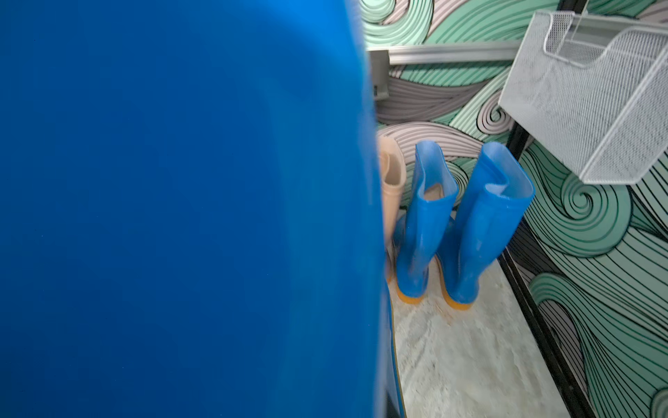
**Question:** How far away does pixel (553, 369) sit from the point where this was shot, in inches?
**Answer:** 16.2

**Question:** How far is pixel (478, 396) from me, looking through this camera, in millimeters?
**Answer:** 372

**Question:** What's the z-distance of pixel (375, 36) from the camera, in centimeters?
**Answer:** 50.3

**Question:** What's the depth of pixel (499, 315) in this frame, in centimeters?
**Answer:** 46.9

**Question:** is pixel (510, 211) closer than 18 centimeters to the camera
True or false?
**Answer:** false

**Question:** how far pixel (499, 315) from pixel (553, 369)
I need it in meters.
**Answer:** 0.104

